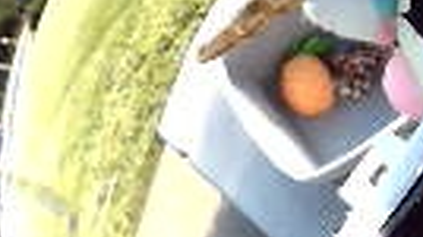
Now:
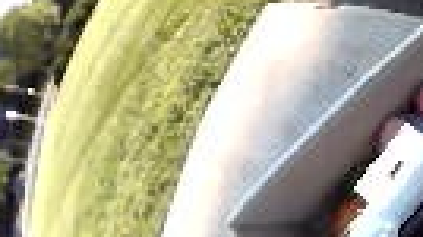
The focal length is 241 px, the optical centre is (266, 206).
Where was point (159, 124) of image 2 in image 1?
[147, 54]
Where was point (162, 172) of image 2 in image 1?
[150, 96]
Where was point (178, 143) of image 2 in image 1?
[166, 70]
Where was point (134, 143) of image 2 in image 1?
[120, 74]
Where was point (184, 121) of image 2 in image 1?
[172, 49]
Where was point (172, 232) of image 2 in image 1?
[170, 116]
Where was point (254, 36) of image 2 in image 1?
out of view
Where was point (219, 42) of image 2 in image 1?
out of view
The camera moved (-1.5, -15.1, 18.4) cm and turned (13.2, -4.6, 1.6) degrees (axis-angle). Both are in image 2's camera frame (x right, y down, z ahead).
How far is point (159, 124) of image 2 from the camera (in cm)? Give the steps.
Same point in image 1: (147, 54)
Lens distortion: too large to triangulate
Depth by eye ≈ 159.1 cm
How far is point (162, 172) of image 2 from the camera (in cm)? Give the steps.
Same point in image 1: (150, 96)
Lens distortion: too large to triangulate
Depth by eye ≈ 149.5 cm
